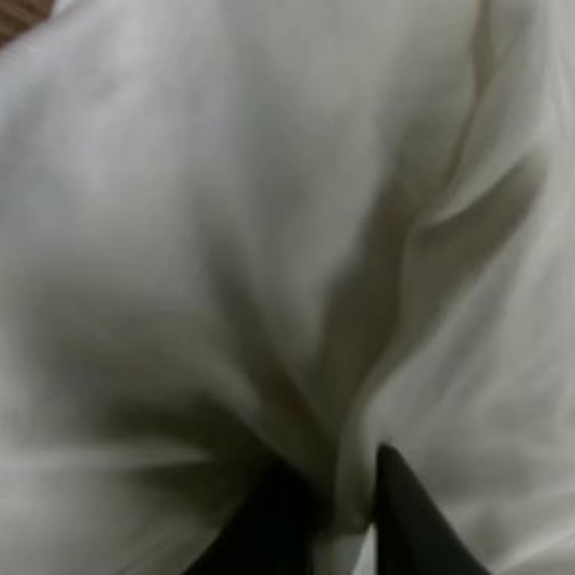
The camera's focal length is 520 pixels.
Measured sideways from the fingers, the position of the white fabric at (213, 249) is 2 cm to the left.
